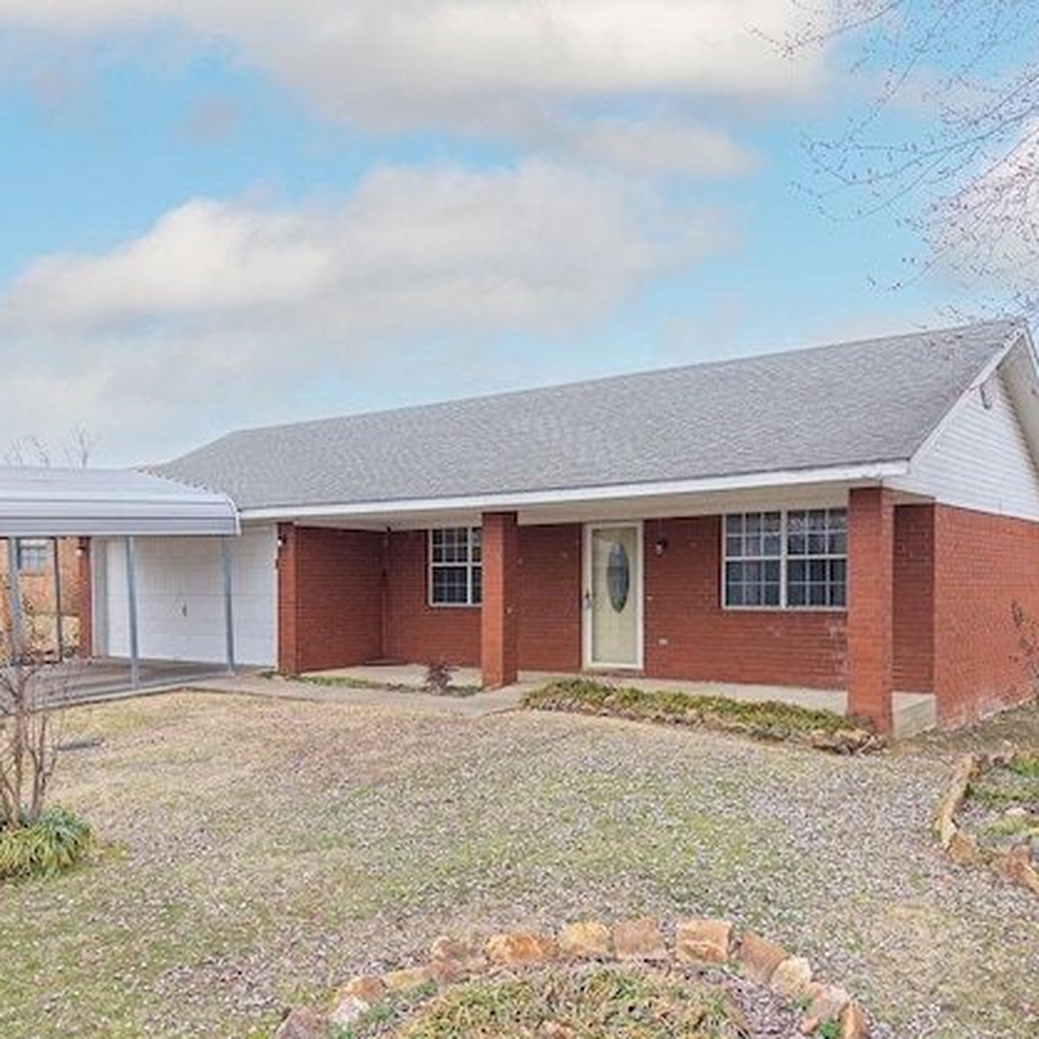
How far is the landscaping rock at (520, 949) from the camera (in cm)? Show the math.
Opposite edges: (484, 948), (557, 948)
True size ≈ 33.7 cm
Apparent size = 557 − 484 = 73 px
Focal length ≈ 950 px
Depth = focal length × true size ÷ apparent size = 950 × 33.7 ÷ 73 = 438.6 cm
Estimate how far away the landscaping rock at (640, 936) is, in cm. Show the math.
Opposite edges: (612, 938), (663, 938)
True size ≈ 24.1 cm
Apparent size = 663 − 612 = 51 px
Depth = focal length × true size ÷ apparent size = 950 × 24.1 ÷ 51 = 448.9 cm
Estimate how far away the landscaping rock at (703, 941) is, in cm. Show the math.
Opposite edges: (674, 940), (732, 940)
True size ≈ 27.0 cm
Apparent size = 732 − 674 = 58 px
Depth = focal length × true size ÷ apparent size = 950 × 27.0 ÷ 58 = 442.2 cm
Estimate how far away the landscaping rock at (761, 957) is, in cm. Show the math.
Opposite edges: (741, 934), (787, 957)
True size ≈ 23.5 cm
Apparent size = √((787 − 741)² + (957 − 934)²) = 51 px
Depth = focal length × true size ÷ apparent size = 950 × 23.5 ÷ 51 = 437.7 cm
